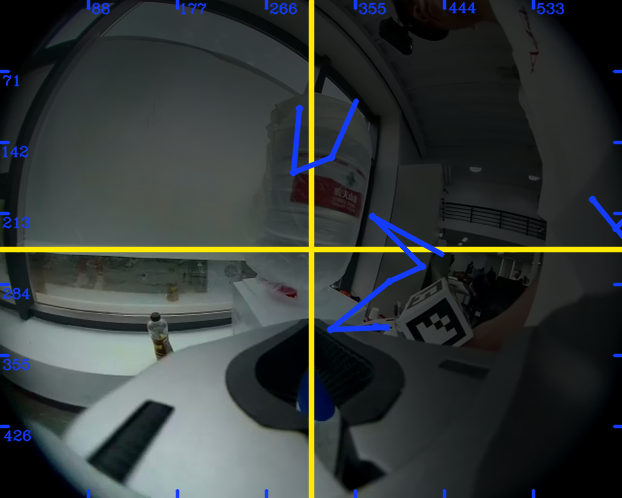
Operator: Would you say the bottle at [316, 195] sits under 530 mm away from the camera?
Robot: yes
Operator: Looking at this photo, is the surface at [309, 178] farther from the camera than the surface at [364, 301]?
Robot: no
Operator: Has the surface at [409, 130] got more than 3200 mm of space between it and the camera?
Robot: no
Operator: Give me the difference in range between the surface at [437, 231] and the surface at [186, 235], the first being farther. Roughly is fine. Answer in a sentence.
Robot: That's about 435 mm.
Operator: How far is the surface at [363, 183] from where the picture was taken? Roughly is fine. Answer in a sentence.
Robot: That's 303 mm.
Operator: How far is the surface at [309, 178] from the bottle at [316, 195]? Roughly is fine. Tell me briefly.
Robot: Roughly 35 mm in a straight line.
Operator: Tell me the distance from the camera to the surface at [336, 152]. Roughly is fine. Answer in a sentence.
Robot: It's 248 mm away.
